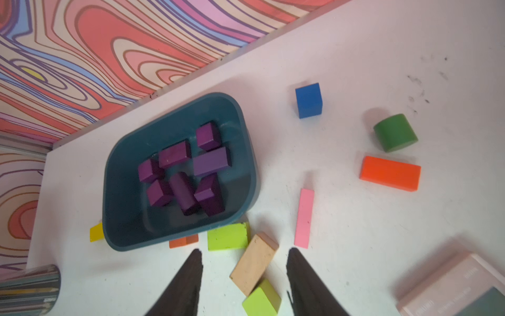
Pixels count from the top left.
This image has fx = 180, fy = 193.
Prompt: Can you tell how far the purple brick @ [207, 133] is from the camera?
Response: around 10.8in

Prompt: Measured only along the gripper's pointing direction, how far away from the fingertips is the purple bar @ [213, 161]?
Response: around 7.2in

Prompt: For this image, determine the depth of the dark purple wooden cube @ [207, 193].
Response: around 10.0in

Prompt: On which side, left or right, of the fingers is the dark purple wooden cube @ [207, 193]?
Response: left

